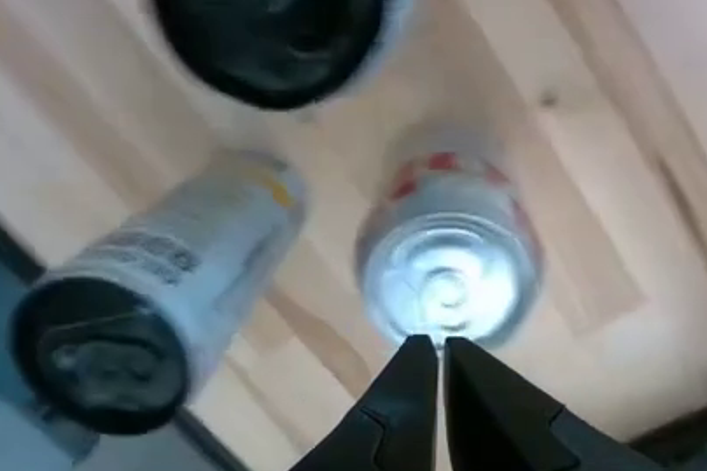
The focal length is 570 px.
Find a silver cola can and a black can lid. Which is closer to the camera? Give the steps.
Silver cola can: pixel (128, 317), depth ≈ 16.2 cm
Black can lid: pixel (272, 20), depth ≈ 12.3 cm
Compare the depths: 12.3 < 16.2
Closer to the camera: black can lid
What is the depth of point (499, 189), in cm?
19.2
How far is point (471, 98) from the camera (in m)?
0.275
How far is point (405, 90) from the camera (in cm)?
27.6
